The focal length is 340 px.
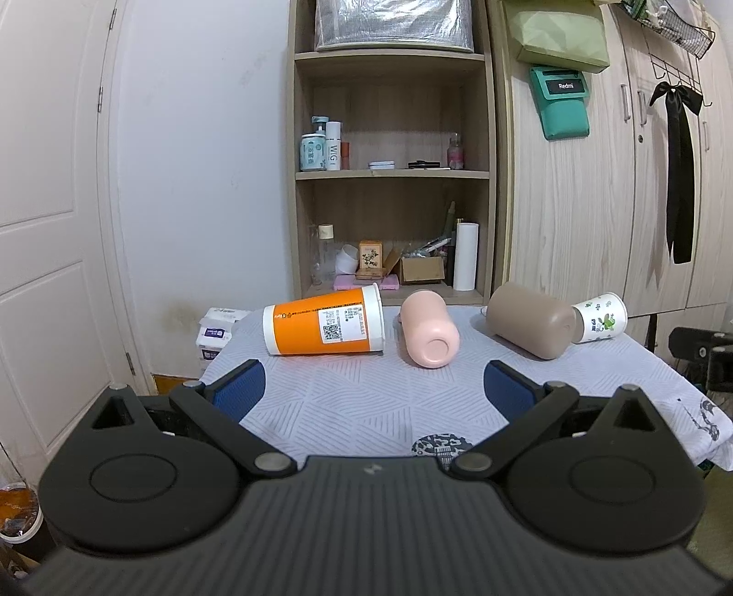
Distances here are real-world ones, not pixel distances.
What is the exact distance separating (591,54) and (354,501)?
84.4 centimetres

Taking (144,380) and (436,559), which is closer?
(436,559)

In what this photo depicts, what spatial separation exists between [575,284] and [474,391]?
2.007ft

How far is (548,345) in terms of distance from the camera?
1.194 feet

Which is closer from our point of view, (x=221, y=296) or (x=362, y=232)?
(x=362, y=232)

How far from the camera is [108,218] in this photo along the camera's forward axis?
3.440ft

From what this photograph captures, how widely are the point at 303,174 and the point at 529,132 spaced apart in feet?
1.757

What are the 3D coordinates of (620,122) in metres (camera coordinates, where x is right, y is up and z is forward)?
(0.645, 0.411, 0.637)

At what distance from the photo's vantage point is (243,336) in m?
0.453

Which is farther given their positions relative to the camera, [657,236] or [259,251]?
[259,251]

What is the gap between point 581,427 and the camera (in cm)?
8.2

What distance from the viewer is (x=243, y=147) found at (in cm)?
107.6

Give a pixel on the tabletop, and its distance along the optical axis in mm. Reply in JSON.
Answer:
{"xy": [366, 403], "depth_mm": 314}

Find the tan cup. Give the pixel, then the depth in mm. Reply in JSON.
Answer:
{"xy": [529, 325], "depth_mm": 378}

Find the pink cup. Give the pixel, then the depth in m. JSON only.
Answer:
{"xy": [428, 334], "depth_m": 0.359}

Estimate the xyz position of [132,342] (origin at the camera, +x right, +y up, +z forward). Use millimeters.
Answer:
(-1031, -261, 1198)

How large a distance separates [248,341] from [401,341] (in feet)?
0.668

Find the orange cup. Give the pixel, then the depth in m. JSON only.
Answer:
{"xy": [325, 326], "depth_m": 0.375}

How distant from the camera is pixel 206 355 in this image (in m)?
0.952

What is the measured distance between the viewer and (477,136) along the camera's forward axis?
81.8 centimetres

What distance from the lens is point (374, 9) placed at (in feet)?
2.042
